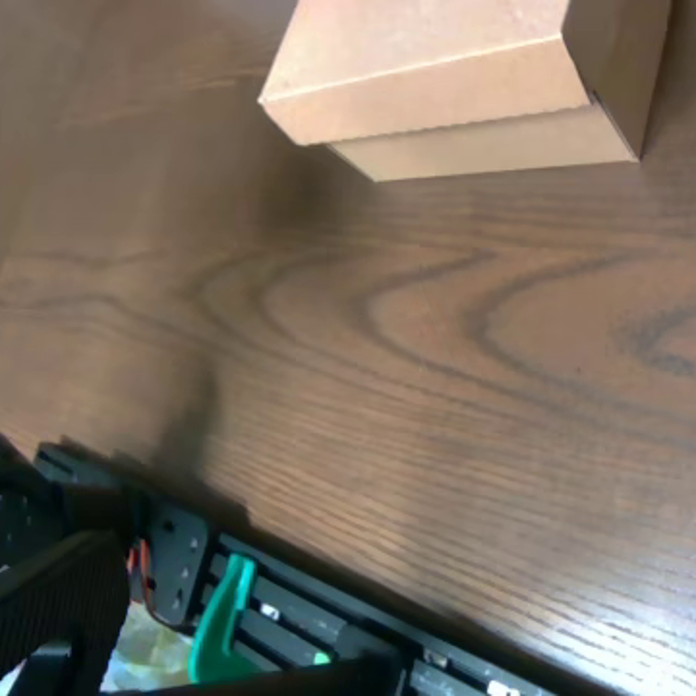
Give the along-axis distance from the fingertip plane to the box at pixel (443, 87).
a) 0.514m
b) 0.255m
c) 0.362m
b) 0.255m
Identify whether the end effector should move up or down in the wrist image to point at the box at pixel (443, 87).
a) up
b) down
a) up
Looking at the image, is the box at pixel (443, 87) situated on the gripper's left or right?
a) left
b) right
b) right
